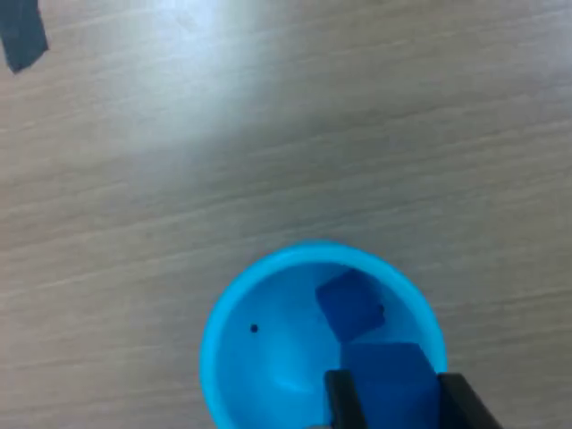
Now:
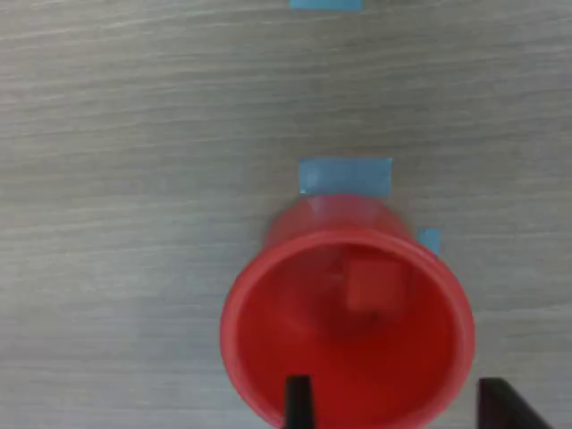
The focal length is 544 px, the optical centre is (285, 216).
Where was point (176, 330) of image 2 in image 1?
out of view
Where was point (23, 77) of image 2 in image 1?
out of view
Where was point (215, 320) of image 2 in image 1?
out of view
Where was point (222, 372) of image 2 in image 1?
out of view
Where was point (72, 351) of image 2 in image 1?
out of view
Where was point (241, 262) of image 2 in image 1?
out of view
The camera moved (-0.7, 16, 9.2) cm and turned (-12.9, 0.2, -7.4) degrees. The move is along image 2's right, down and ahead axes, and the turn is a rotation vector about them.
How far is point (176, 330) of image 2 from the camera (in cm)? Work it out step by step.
Match in image 1: out of view, so can't triangulate
Depth ≈ 29.3 cm
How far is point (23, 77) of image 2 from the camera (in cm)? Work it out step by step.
Match in image 1: out of view, so can't triangulate
Depth ≈ 25.3 cm
